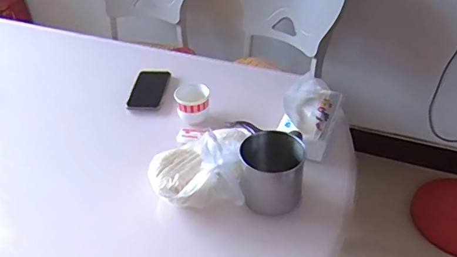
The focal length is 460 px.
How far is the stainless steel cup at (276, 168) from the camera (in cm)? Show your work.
Opposite edges: (272, 130), (272, 216)
Physical size ≈ 14.1 cm
Size in pixels = 216 - 130 = 86 px
Depth = focal length · physical size / size in pixels = 460 · 14.1 / 86 = 75.4 cm
